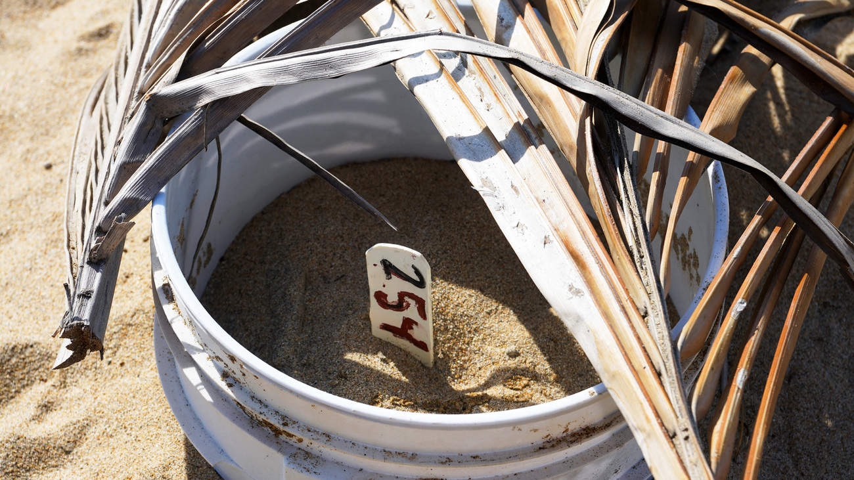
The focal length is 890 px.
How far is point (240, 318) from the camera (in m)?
0.583
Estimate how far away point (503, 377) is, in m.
0.535
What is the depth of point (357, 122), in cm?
66.7
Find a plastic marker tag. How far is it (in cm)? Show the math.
Pixel: (401, 299)
Opposite edges: (386, 243), (421, 362)
Span in the image = √((421 − 386)² + (362 − 243)²) = 124 px
Physical span ≈ 6.9 cm
Depth = focal length × physical span / span in the image = 890 × 6.9 / 124 = 49.5 cm
